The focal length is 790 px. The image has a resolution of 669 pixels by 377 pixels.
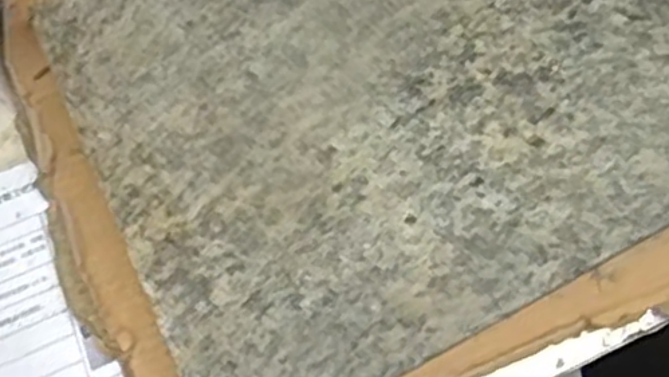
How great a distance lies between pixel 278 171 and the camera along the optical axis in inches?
17.58

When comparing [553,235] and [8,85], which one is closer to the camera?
[553,235]

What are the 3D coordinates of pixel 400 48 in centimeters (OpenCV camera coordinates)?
(3.9, -8.2, 46.0)

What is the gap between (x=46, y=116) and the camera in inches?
19.28

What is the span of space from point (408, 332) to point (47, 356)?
0.653 feet

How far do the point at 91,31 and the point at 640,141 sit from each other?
32.7 centimetres

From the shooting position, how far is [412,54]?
45.9cm

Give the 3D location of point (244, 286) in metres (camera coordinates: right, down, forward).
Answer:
(-0.046, 0.051, 0.429)

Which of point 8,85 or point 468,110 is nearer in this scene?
point 468,110

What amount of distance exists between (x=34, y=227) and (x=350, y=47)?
0.211m

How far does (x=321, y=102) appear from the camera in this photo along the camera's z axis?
0.455m

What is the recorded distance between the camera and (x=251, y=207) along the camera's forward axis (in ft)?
1.449

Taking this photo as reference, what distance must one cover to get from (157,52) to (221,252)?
0.423ft

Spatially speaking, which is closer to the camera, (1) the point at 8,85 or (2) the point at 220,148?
(2) the point at 220,148

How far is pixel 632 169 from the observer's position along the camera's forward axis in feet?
1.399

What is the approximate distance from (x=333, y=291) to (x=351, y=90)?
11.5 cm

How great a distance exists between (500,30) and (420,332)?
0.596ft

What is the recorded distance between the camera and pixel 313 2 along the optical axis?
0.475 meters

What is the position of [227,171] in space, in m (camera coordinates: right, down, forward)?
(-0.059, -0.010, 0.449)

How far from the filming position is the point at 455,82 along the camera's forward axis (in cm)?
45.2

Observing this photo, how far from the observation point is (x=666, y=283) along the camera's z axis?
1.406 feet
